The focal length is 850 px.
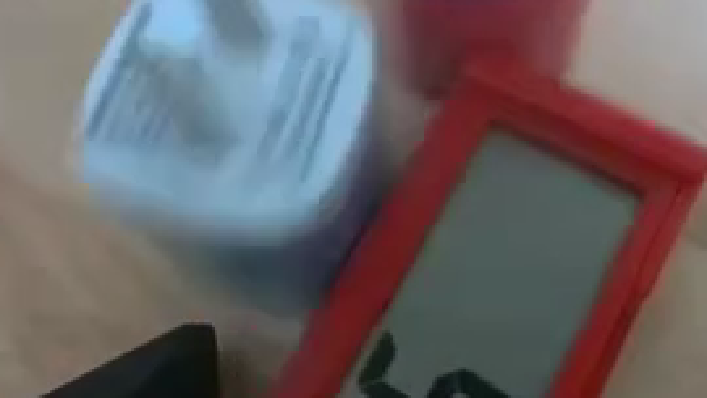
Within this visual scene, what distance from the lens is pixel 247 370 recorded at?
117 millimetres

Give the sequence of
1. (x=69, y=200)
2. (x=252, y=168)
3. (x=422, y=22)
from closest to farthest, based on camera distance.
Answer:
(x=252, y=168) → (x=422, y=22) → (x=69, y=200)

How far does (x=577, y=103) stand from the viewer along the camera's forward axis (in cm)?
10.6

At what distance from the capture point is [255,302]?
0.384 ft

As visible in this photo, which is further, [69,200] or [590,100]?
[69,200]

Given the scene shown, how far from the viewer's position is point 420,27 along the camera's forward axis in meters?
0.11

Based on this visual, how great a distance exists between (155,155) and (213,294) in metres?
0.04

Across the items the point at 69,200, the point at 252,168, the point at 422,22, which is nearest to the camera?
the point at 252,168

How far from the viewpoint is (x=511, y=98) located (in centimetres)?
10.8

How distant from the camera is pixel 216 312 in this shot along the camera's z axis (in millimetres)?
121

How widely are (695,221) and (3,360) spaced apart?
3.91 inches

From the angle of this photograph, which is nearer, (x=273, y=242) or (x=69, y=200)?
(x=273, y=242)

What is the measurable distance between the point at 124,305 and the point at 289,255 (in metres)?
0.04

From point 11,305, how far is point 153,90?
5.0 cm

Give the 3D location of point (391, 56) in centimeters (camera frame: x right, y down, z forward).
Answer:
(0.6, -2.2, 12.9)

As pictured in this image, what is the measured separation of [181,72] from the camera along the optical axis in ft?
0.31

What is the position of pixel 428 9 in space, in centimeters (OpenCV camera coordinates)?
(1.0, -2.4, 10.6)

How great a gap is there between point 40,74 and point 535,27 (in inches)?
3.14

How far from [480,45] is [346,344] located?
0.139 feet

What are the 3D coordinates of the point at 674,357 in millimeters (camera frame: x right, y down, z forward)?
(43, 21, 110)

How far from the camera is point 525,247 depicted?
0.10 m

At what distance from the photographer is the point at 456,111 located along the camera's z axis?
0.11 meters
